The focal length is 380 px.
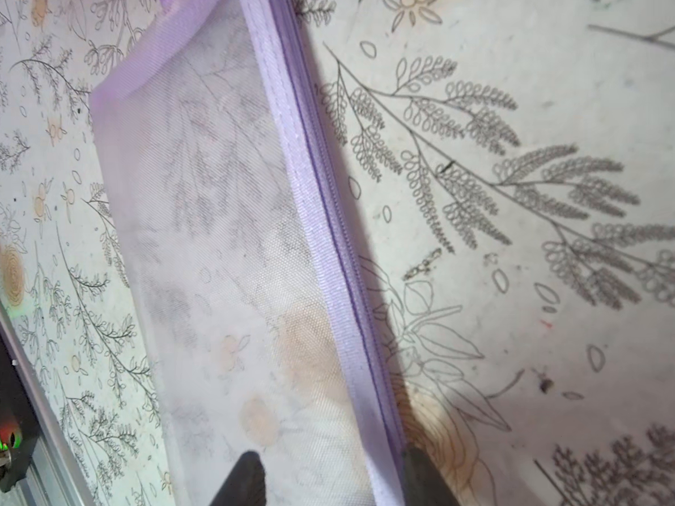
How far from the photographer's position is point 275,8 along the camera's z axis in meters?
0.125

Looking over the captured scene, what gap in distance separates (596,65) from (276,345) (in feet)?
0.378

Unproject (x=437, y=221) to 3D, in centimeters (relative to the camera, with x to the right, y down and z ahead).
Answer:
(2.7, -0.8, 10.3)

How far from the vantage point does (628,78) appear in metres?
0.081

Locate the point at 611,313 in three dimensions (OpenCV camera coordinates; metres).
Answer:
(0.060, 0.012, 0.084)

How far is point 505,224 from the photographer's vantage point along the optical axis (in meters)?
0.094

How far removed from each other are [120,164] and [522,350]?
0.184 meters

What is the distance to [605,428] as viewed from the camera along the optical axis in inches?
3.35

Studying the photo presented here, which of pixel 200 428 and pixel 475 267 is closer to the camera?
pixel 475 267

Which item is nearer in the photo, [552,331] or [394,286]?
[552,331]

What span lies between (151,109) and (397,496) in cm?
16.9

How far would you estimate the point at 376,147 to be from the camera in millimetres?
111

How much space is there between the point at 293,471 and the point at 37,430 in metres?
0.219

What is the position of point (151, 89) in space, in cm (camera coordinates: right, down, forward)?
(-8.2, -6.7, 16.6)

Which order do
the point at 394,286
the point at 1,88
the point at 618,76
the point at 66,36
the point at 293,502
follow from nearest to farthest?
the point at 618,76 → the point at 394,286 → the point at 293,502 → the point at 66,36 → the point at 1,88

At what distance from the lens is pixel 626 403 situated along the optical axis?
83 mm

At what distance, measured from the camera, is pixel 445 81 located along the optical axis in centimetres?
10.0

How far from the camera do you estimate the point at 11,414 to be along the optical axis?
0.801 ft

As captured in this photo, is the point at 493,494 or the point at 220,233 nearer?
the point at 493,494

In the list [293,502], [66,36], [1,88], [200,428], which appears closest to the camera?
[293,502]

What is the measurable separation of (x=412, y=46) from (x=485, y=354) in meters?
0.079

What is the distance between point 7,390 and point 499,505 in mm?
307

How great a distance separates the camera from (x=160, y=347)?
0.564 ft
